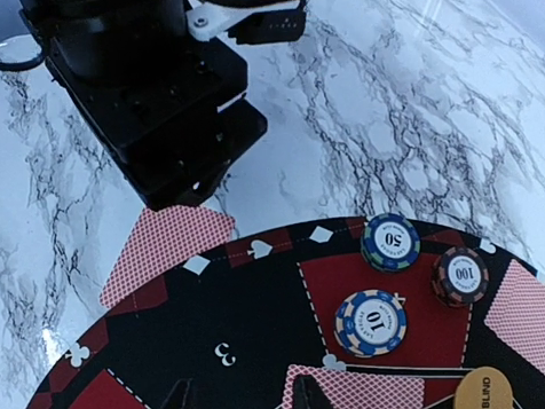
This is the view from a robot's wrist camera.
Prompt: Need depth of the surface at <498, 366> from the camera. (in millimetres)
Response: 229 mm.

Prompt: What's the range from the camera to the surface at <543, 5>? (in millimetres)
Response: 427 mm.

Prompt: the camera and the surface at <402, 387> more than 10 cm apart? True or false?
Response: True.

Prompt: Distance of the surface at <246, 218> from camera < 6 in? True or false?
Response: False.

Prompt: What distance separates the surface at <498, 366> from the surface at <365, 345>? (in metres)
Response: 0.108 m.

